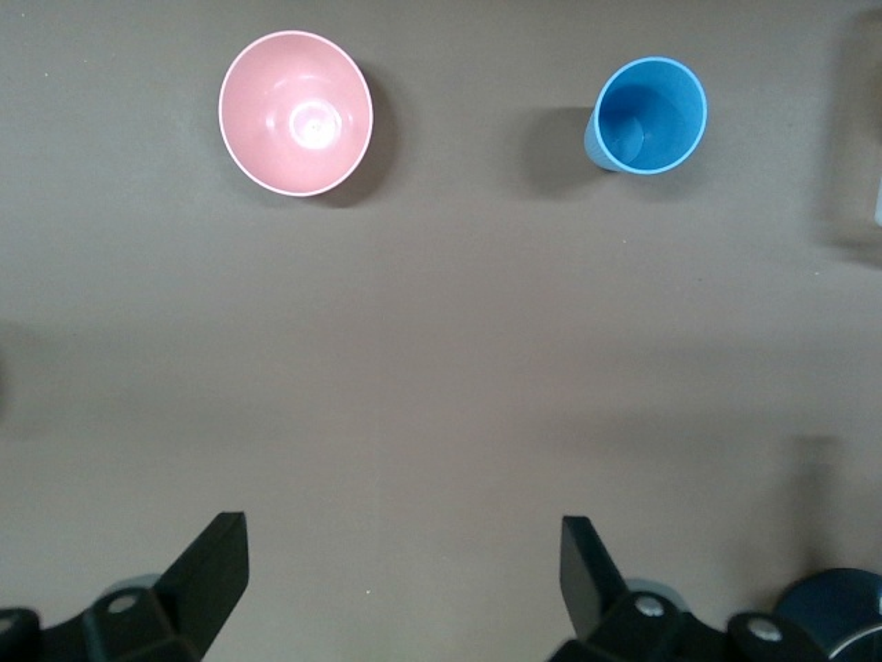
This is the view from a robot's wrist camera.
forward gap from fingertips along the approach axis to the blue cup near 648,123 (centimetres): 33.8
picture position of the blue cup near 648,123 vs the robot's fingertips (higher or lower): higher
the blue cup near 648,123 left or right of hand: right
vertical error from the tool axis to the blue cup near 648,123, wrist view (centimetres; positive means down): -21.1
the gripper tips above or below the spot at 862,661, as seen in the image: above
